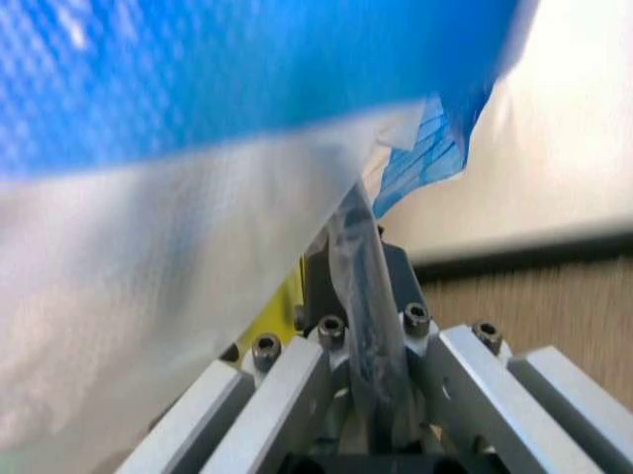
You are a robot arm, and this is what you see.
What's the camera's distance to point (590, 316)? [cm] No need to be exact. Reply in plain English. Somewhere near 38 centimetres.
What's the camera's distance to point (522, 284)? [cm] No need to be exact. Reply in plain English. Somewhere near 44 centimetres.
What's the camera's distance to point (549, 248)? [cm] No need to be exact. Reply in plain English. Somewhere near 41 centimetres.
